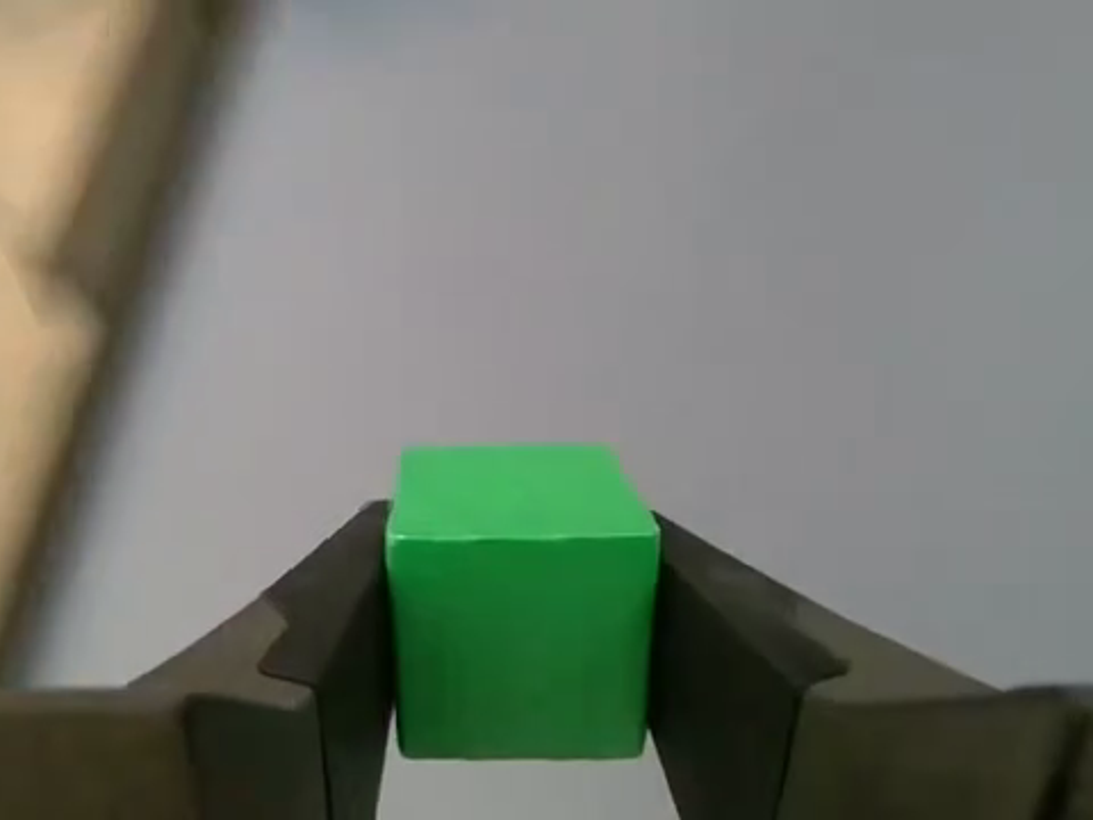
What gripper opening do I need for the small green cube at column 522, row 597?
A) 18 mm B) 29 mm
B)
